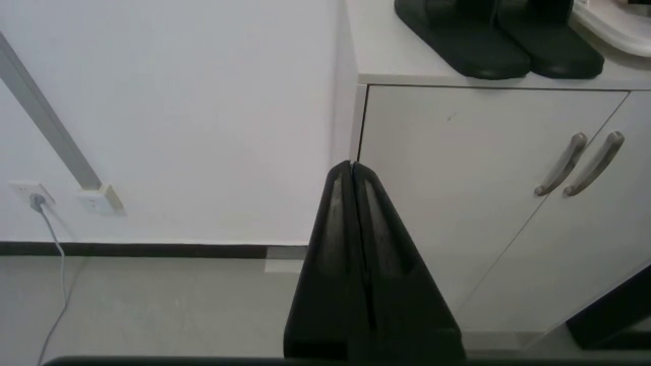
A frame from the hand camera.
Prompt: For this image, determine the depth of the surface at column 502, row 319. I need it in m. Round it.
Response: I'd say 0.71 m.

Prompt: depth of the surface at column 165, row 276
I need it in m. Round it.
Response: It's about 0.94 m away.

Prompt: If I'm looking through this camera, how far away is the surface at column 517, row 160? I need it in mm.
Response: 360 mm or so.

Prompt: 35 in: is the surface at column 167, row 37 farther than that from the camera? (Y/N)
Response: N

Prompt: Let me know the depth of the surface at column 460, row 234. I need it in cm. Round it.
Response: 46 cm, roughly.

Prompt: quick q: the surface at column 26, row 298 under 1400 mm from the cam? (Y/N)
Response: Y

